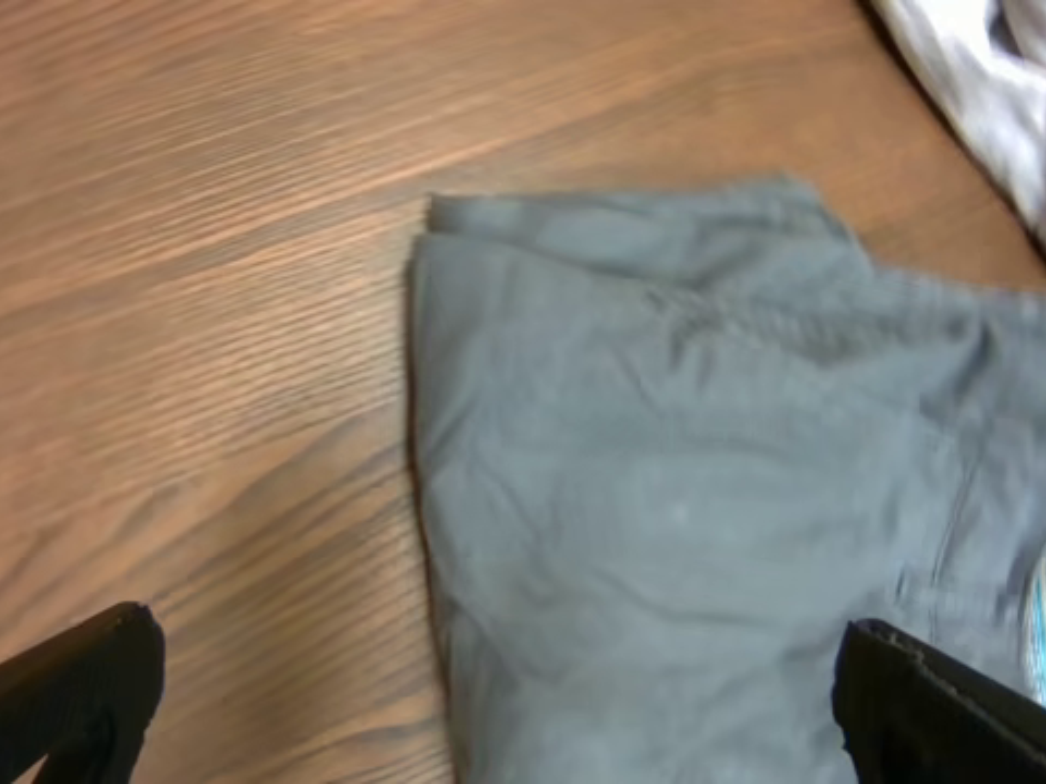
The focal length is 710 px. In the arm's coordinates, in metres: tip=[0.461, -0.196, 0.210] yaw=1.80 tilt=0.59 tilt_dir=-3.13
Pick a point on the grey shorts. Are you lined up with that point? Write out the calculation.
Grey shorts: pixel (765, 436)
Where the gripper would land: (431, 532)
Error right in the picture: about 0.156 m
Error up in the picture: about 0.044 m
Picture right, in the arm's axes = (cos(yaw), sin(yaw)) = (cos(1.80), sin(1.80)) = (-0.227, 0.974)
Picture up, in the arm's axes = (-sin(yaw), cos(yaw)) = (-0.974, -0.227)
Move = error right * picture right + error up * picture up = 0.156 * (-0.227, 0.974) + 0.044 * (-0.974, -0.227) = (-0.078, 0.142) m
Goal = tip + move = (0.461, -0.196) + (-0.078, 0.142) = (0.383, -0.054) m
Distance to move = sqrt((-0.078)^2 + 0.142^2) = 0.162 m
Lined up (within 0.02 m)? 0.162 >= 0.02, so no
